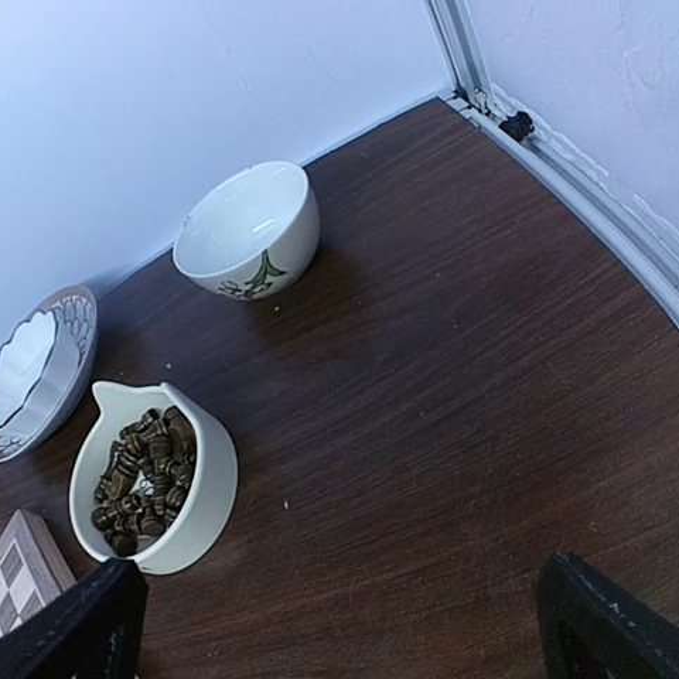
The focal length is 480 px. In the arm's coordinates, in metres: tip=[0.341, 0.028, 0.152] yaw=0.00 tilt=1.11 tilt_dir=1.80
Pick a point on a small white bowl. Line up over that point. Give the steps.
Small white bowl: pixel (200, 524)
Where the gripper would land: (469, 615)
Gap right in the image ≈ -0.145 m
Gap up in the image ≈ 0.058 m
Image right, in the arm's axes = (cos(yaw), sin(yaw)) = (cos(0.00), sin(0.00)) = (1.000, 0.000)
Image up, in the arm's axes = (-sin(yaw), cos(yaw)) = (0.000, 1.000)
Move = gap right × image right + gap up × image up = -0.145 × (1.000, 0.000) + 0.058 × (0.000, 1.000) = (-0.145, 0.058) m
Goal = tip + move = (0.341, 0.028) + (-0.145, 0.058) = (0.196, 0.086) m
Distance to move = √((-0.145)² + 0.058²) = 0.156 m
Lined up to begin with (within 0.02 m)? 0.156 ≥ 0.02, so no
